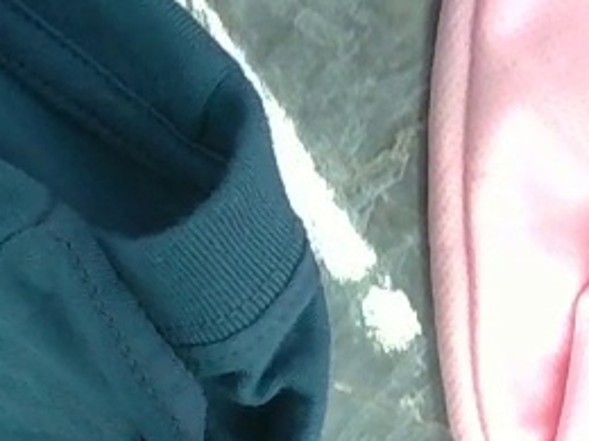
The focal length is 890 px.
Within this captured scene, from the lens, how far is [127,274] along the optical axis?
5.30 inches

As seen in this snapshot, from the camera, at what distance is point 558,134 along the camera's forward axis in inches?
6.37

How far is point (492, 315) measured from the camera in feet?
0.575

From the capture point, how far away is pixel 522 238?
17.1cm

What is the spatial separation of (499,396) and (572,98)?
0.196 ft

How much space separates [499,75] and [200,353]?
0.228 ft

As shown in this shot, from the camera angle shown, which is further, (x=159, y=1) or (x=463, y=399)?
(x=463, y=399)

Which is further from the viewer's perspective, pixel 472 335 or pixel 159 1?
pixel 472 335

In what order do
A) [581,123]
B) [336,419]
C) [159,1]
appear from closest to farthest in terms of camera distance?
[159,1]
[581,123]
[336,419]

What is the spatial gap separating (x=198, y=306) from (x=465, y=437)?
7.6 cm

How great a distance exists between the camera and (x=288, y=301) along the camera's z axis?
5.45 inches

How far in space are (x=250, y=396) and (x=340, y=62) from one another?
0.061 metres

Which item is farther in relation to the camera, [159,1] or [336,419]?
[336,419]

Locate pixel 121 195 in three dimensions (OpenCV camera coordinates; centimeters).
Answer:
(-2.8, -0.4, 14.2)

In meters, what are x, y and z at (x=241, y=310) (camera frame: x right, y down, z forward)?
(-0.008, 0.014, 0.134)

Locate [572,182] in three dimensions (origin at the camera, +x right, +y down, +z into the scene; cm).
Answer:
(4.9, -0.6, 16.6)

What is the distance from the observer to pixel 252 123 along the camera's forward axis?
13.8 cm

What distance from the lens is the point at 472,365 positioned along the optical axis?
178 millimetres

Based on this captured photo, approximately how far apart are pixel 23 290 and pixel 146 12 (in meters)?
0.049

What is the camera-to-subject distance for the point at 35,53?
0.138 meters

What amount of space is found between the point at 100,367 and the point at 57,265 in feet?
0.063

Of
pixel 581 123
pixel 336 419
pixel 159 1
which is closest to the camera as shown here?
pixel 159 1

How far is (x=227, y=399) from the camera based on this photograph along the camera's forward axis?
14.5 cm
